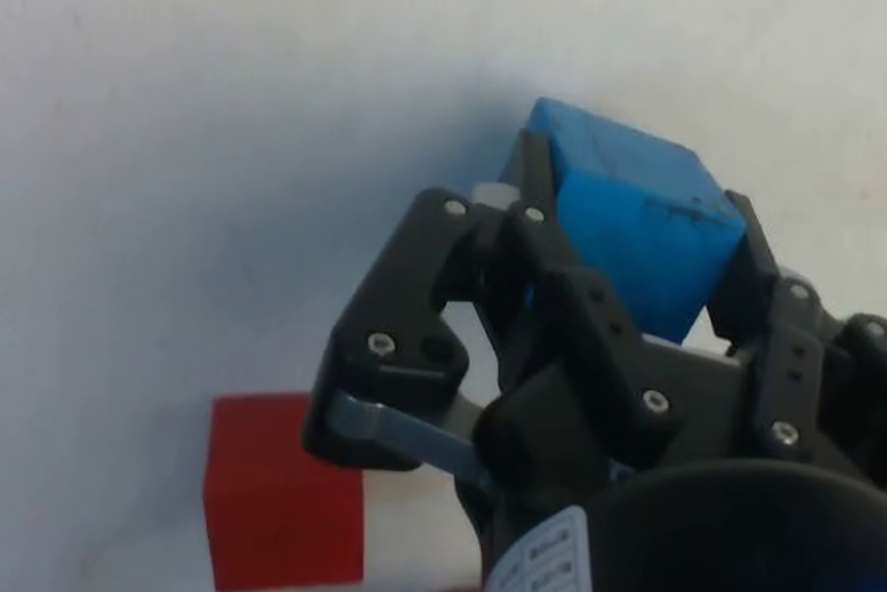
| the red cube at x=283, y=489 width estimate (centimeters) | 4.8 |
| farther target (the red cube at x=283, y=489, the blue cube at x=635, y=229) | red cube |
